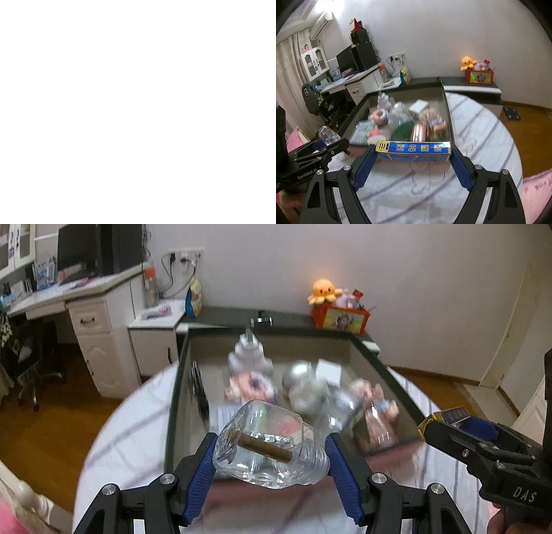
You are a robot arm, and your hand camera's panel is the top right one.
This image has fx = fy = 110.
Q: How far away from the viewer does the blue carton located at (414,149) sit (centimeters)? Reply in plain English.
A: Looking through the camera, the blue carton located at (414,149) is about 10.1 centimeters away.
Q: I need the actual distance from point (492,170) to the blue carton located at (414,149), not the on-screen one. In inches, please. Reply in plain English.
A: distance from point (492,170) to the blue carton located at (414,149) is roughly 6.4 inches
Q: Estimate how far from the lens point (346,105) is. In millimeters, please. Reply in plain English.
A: In camera coordinates, point (346,105) has a depth of 1725 millimeters.
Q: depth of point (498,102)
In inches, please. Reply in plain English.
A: In this image, the depth of point (498,102) is roughly 33.5 inches.
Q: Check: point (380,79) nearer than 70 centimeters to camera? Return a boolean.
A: False
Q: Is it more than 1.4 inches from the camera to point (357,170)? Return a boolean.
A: True
